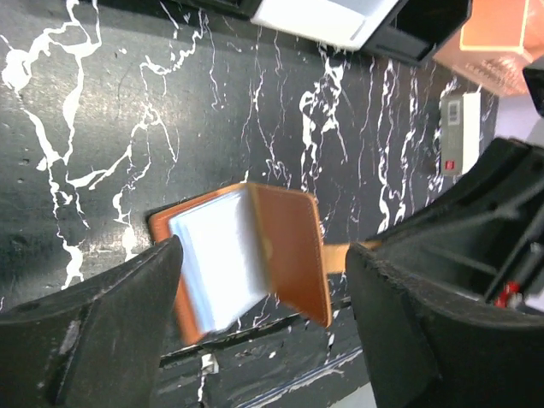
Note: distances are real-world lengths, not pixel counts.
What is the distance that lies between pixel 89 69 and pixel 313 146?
0.646 feet

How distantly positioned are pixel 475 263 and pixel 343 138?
18.0 centimetres

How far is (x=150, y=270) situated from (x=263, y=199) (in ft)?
0.506

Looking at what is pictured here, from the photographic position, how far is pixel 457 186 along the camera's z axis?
0.232 metres

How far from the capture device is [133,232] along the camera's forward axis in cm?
21.9

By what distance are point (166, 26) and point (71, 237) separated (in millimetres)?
146

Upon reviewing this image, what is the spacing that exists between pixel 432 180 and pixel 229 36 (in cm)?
37.9

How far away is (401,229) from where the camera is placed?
23.0 centimetres

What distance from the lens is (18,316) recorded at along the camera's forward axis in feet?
0.205

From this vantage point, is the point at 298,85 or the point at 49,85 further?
the point at 298,85

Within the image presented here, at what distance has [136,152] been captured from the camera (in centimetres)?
21.4

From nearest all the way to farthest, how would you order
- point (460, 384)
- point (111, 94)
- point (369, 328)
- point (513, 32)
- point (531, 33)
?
point (460, 384)
point (369, 328)
point (111, 94)
point (513, 32)
point (531, 33)

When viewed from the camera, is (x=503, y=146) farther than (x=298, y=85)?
No

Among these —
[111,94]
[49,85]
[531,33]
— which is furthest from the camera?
[531,33]

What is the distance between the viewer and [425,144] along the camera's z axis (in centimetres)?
47.2

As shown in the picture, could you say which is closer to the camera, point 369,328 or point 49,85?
point 369,328

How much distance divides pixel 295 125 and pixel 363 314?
0.215 metres

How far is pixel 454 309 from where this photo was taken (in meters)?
0.075

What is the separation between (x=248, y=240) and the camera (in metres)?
0.269

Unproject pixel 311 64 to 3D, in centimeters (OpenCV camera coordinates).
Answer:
(3.7, -12.8, 30.8)

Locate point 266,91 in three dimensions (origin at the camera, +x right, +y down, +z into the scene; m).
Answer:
(-0.005, -0.093, 0.278)

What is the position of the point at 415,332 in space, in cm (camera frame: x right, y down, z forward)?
(3.4, 3.0, 7.9)

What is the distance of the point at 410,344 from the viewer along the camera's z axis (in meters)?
0.082
